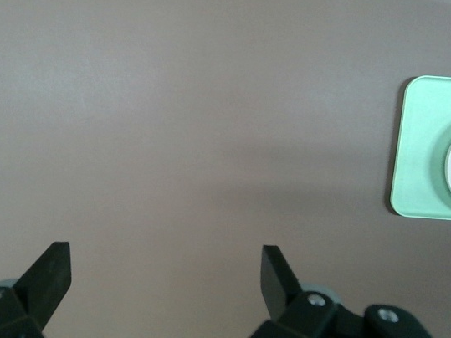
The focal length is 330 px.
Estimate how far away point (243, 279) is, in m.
0.62
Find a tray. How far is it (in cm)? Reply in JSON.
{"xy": [422, 145], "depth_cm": 60.2}
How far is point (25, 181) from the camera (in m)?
0.61
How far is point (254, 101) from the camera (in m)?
0.60
